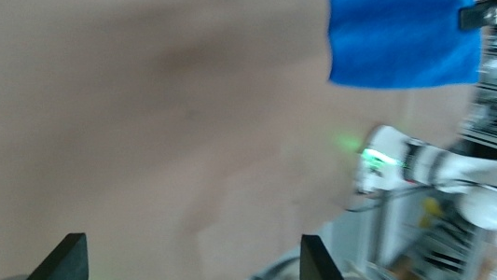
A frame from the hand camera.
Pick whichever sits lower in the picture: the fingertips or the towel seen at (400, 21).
the fingertips

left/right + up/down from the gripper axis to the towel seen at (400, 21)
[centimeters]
22.3 cm to the right, 15.3 cm up

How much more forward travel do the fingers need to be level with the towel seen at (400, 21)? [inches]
10.5 in

